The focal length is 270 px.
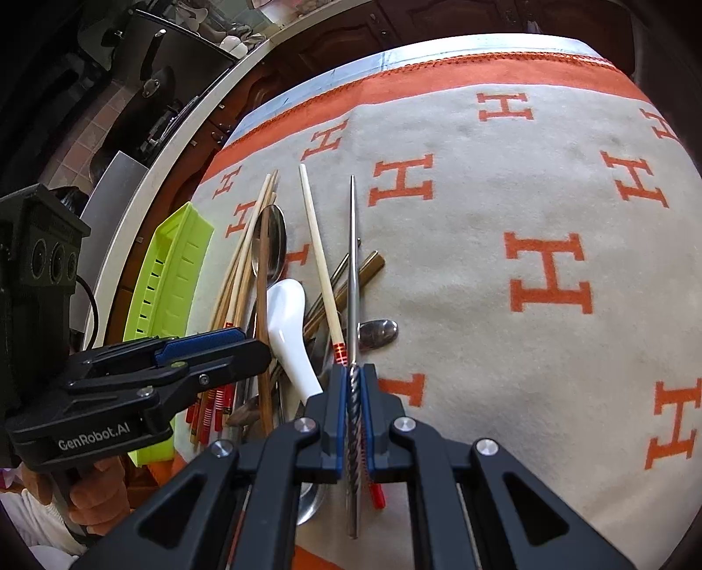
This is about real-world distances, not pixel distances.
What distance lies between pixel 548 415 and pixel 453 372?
5.3 centimetres

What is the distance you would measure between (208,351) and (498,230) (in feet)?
0.532

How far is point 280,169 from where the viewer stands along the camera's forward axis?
0.836ft

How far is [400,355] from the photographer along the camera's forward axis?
0.438 feet

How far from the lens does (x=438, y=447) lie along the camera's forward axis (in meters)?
0.068

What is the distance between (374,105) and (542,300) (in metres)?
0.237

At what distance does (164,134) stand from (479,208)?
76.8 centimetres

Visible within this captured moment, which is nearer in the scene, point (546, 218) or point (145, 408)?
point (145, 408)

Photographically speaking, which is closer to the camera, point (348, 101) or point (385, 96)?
point (385, 96)

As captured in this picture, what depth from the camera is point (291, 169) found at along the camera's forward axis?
0.800 feet

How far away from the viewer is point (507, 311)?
11.3 centimetres

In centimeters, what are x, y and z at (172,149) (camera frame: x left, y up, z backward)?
(35.5, 30.2, -37.7)

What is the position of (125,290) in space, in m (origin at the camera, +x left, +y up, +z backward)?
(0.410, 0.022, -0.356)

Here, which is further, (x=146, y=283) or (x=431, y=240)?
(x=146, y=283)

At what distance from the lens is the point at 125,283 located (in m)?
0.355

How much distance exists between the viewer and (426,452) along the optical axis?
0.066 m

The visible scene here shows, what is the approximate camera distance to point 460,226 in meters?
0.139

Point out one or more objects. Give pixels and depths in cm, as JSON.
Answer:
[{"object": "metal chopstick", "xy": [352, 263], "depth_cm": 15.3}]
